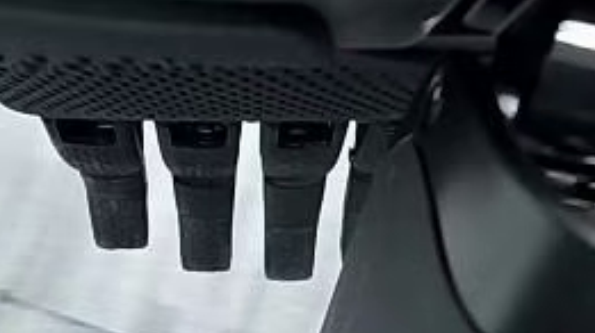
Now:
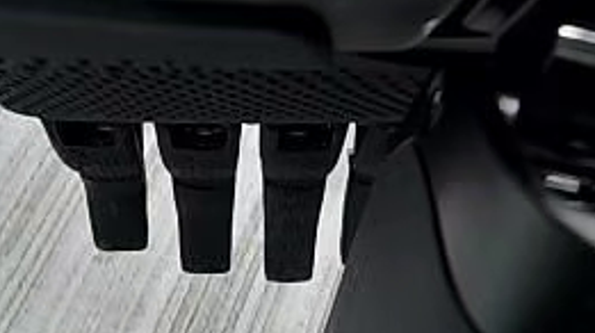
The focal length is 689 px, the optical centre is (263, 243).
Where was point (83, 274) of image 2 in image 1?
hidden
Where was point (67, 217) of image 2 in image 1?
out of view
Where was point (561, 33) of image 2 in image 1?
on the gripper
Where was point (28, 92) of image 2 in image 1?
on the gripper
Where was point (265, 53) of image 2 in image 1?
on the gripper
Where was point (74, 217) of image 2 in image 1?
out of view
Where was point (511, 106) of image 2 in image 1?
on the gripper
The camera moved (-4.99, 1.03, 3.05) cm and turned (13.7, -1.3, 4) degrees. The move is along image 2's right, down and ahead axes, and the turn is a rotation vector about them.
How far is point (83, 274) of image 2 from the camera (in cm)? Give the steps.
Same point in image 1: hidden, so can't triangulate
Estimated depth ~ 46.5 cm
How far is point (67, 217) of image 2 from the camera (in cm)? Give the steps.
Same point in image 1: out of view, so can't triangulate
Estimated depth ~ 48.7 cm
